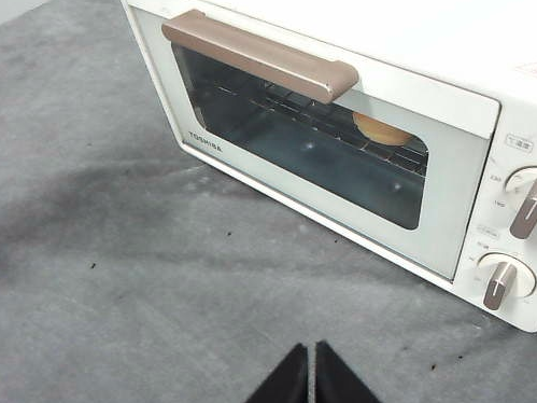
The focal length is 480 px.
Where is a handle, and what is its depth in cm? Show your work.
Pixel: (260, 57)
Edge pixels: (252, 75), (265, 38)
Size in pixels = √((265 − 252)² + (75 − 38)²) = 39 px
Real size ≈ 2.5 cm
Depth = focal length × real size / size in pixels = 480 × 2.5 / 39 = 30.8 cm
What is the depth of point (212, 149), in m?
0.461
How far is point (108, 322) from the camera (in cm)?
40.3
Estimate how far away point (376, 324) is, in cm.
38.5
